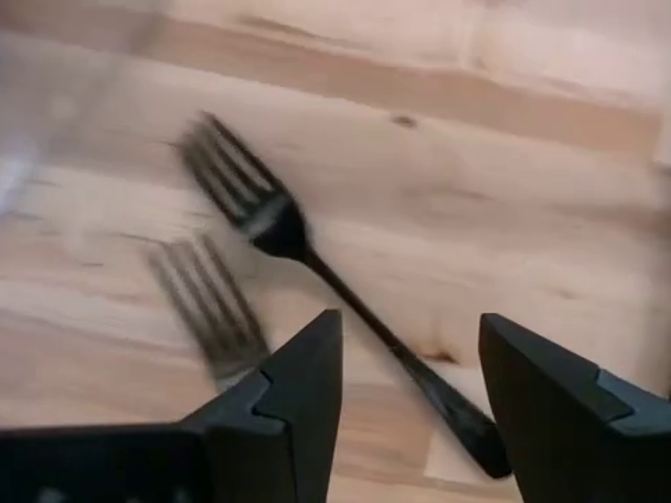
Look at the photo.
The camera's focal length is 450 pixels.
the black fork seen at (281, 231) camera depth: 17 centimeters
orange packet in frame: no
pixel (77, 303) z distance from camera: 18 centimeters
